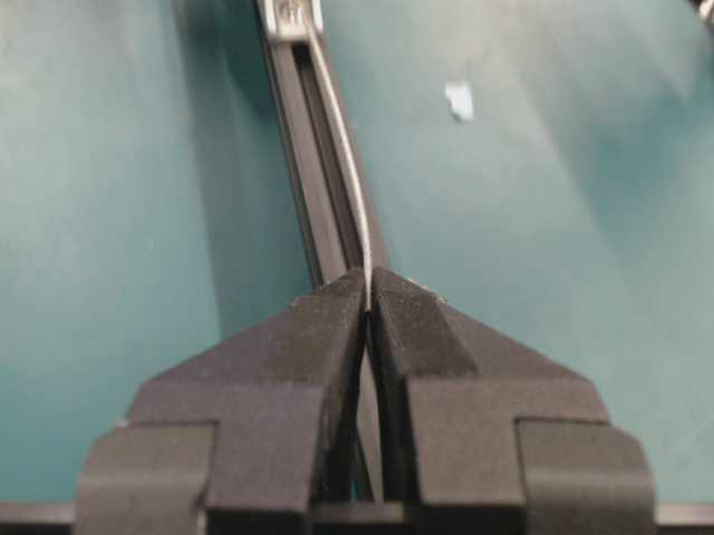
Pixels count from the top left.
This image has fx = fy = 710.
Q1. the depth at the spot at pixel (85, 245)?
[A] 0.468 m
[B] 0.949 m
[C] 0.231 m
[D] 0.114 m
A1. C

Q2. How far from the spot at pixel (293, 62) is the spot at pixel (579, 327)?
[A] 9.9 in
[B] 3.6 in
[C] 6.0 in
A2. C

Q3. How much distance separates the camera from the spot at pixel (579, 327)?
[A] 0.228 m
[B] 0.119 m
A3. B

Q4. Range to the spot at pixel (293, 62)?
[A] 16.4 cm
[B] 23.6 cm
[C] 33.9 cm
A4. B

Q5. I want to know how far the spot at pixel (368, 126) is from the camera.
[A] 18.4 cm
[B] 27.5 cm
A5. B

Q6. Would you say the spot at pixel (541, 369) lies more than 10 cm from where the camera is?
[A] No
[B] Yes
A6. A

